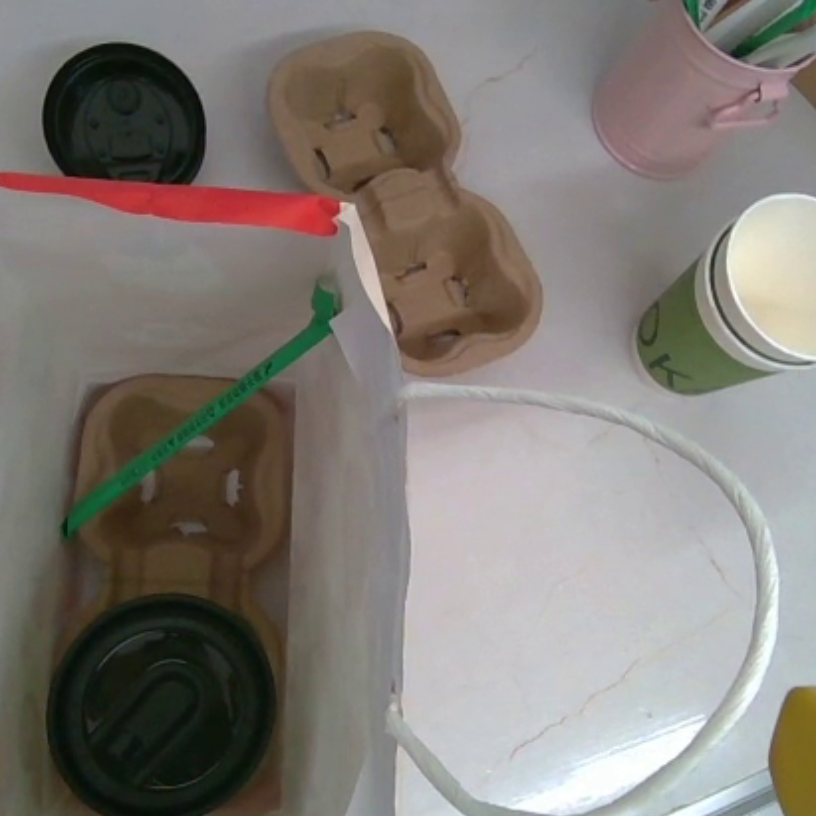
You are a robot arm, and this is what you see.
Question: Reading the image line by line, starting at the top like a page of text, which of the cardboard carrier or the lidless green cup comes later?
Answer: the cardboard carrier

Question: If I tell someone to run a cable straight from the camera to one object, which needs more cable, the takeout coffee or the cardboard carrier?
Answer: the cardboard carrier

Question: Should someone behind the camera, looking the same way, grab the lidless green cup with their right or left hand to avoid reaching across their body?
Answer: right

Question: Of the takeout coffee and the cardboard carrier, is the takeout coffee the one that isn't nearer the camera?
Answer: no

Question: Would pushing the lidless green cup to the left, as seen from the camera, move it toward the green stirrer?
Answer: yes

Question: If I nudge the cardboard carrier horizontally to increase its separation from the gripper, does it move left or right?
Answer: left

